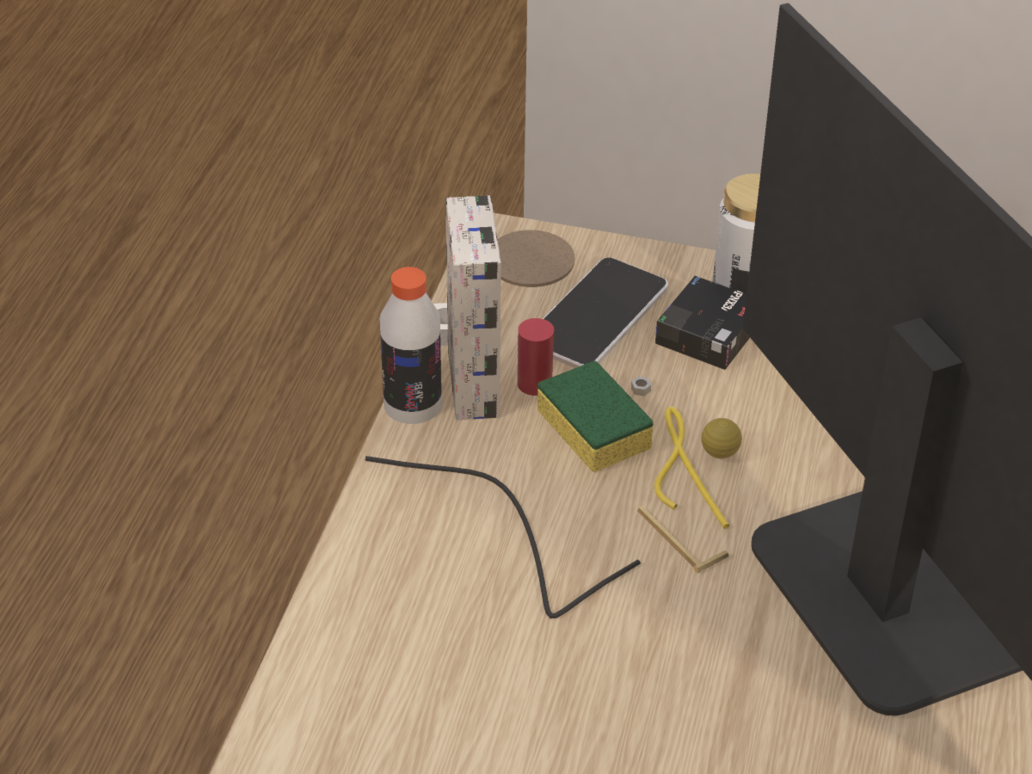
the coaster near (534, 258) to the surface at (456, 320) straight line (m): 0.27
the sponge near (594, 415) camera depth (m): 1.74
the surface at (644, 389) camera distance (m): 1.81
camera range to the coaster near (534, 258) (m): 1.96
